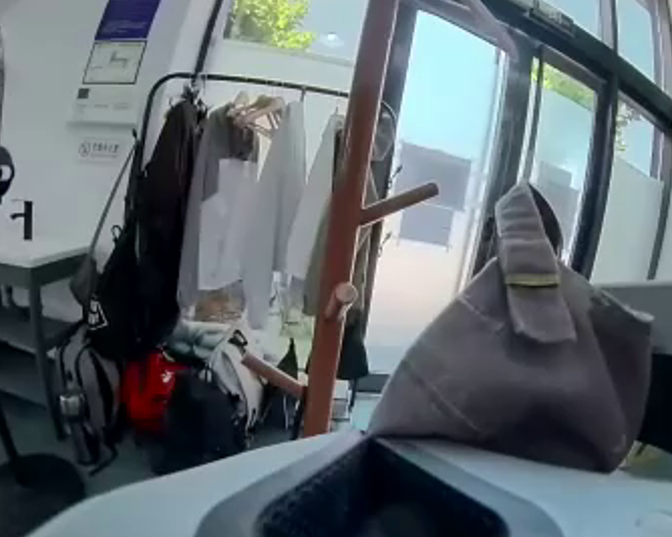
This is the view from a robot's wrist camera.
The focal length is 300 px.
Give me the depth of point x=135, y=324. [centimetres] 105.7 centimetres
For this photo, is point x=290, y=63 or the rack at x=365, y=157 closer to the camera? the rack at x=365, y=157
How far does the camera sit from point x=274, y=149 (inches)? 37.6 inches
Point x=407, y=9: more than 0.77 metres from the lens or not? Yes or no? yes
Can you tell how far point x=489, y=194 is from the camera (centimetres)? 157.5 centimetres
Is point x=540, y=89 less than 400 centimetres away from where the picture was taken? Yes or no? yes
